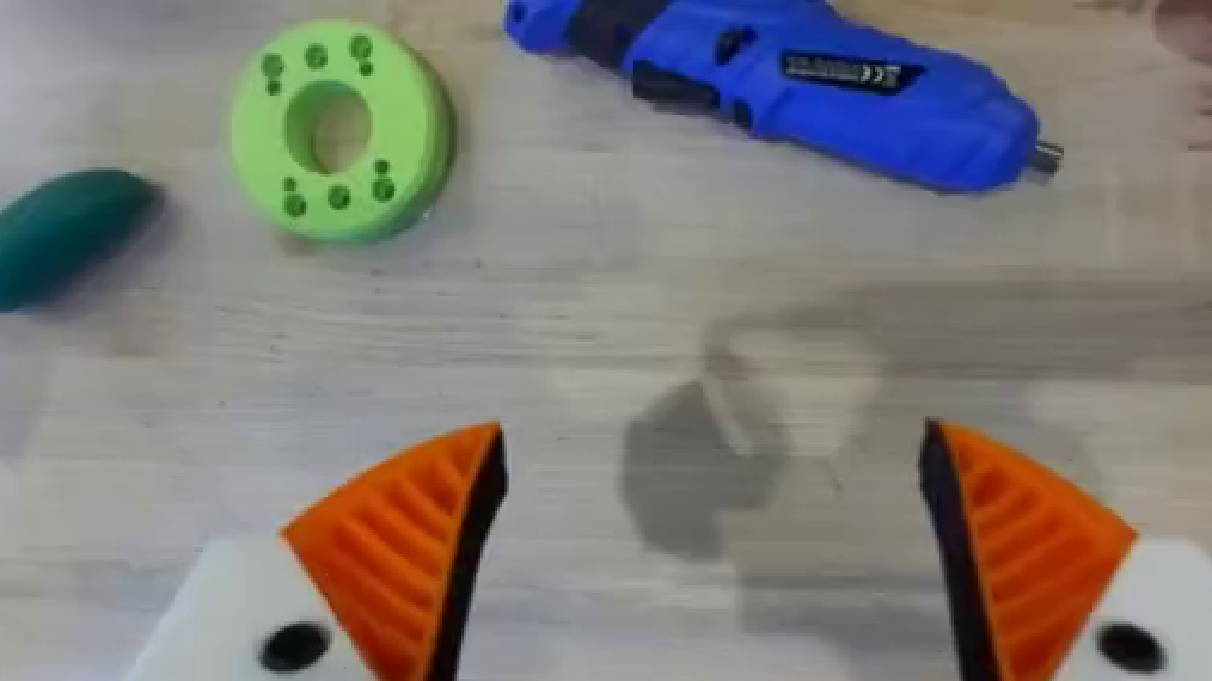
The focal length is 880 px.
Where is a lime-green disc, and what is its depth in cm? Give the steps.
Location: (333, 58)
Endpoints: (233, 131), (450, 131)
Apparent size = 450 - 233 = 217 px
Physical size ≈ 8.9 cm
Depth = focal length · physical size / apparent size = 880 · 8.9 / 217 = 36.1 cm
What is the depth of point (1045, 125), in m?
0.346
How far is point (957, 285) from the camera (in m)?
0.352
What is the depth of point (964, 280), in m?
0.352
